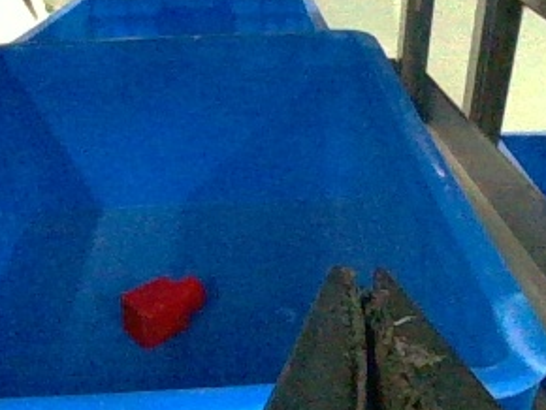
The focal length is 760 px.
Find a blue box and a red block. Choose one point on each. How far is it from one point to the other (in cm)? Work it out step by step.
Blue box: pixel (481, 307), depth: about 31.5 cm
Red block: pixel (160, 309), depth: about 52.6 cm
Difference across the image: about 17.3 cm
Depth difference = 52.6 - 31.5 = 21.1 cm
Distance = sqrt(difference across the image^2 + depth difference^2) = sqrt(17.3^2 + 21.1^2) = 27.3 cm
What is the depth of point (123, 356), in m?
0.53
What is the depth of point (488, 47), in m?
1.04
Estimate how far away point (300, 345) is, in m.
0.08
